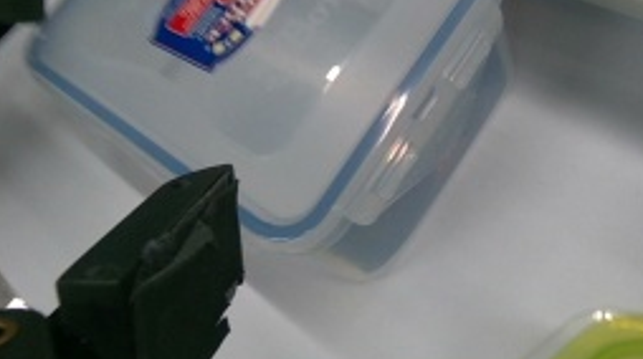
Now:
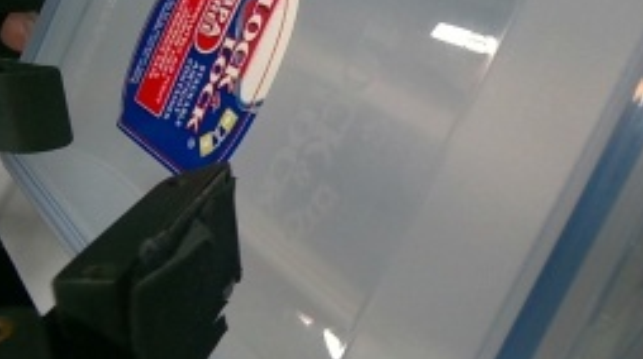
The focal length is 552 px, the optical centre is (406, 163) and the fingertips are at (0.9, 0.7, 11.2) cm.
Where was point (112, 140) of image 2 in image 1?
[143, 50]
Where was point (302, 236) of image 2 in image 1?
[265, 94]
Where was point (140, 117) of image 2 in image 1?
[169, 37]
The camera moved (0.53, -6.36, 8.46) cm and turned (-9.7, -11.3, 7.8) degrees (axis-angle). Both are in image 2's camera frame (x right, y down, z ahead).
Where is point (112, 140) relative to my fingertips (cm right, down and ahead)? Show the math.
In image 1: (143, 50)
Lens distortion: small
With the camera's turn undone = (143, 50) rotated by (9.7, 11.3, -7.8) degrees = (240, -10)
Shift in y = -10 - 140 = -150 px
Pixels from centre = -10 - 163 = -173 px
Depth = (focal length × move down - pixels from centre × move ahead) / shift = (552 × (-6.36) - (-173) × 8.46) / (-150) = (-3510.72 - (-1463.58)) / (-150) = -2047.14 / (-150) = 13.6 cm
Right of the camera = (x - centre x) × depth / focal length = (112 - 406) × 13.6 / 552 = -7.2 cm
Down from the camera = (y - centre y) × depth / focal length = (140 - 163) × 13.6 / 552 = -0.6 cm
From the fingertips = (right, down, depth) - fingertips = (-7.2, -0.6, 13.6) - (0.9, 0.7, 11.2) = (-8.1, -1.3, 2.4) cm
Between the fingers? no
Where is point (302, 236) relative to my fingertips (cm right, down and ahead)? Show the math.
In image 1: (265, 94)
Lens distortion: small
With the camera's turn undone = (265, 94) rotated by (9.7, 11.3, -7.8) degrees = (360, 13)
Shift in y = 13 - 236 = -223 px
Pixels from centre = 13 - 163 = -150 px
Depth = (focal length × move down - pixels from centre × move ahead) / shift = (552 × (-6.36) - (-150) × 8.46) / (-223) = (-3510.72 - (-1269)) / (-223) = -2241.72 / (-223) = 10.1 cm
Right of the camera = (x - centre x) × depth / focal length = (302 - 406) × 10.1 / 552 = -1.9 cm
Down from the camera = (y - centre y) × depth / focal length = (236 - 163) × 10.1 / 552 = 1.3 cm
From the fingertips = (right, down, depth) - fingertips = (-1.9, 1.3, 10.1) - (0.9, 0.7, 11.2) = (-2.8, 0.6, -1.1) cm
Between the fingers? maybe
